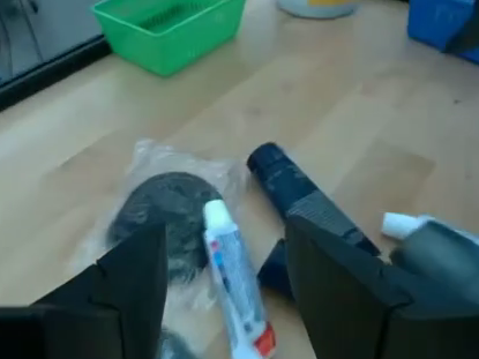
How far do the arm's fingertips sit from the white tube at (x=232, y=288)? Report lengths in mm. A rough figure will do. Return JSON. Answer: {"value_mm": 104}
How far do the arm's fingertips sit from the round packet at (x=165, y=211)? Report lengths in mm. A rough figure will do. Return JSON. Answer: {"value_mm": 152}
